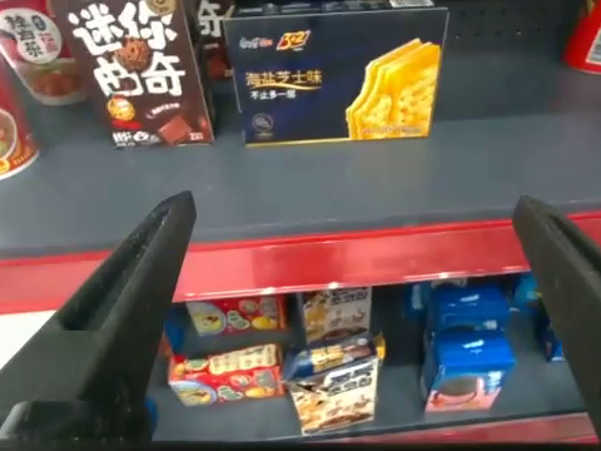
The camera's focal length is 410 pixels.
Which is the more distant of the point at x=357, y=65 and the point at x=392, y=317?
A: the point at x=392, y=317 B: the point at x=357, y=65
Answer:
A
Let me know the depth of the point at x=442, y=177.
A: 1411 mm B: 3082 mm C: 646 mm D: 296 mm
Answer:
D
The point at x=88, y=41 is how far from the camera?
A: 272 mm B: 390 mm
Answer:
A
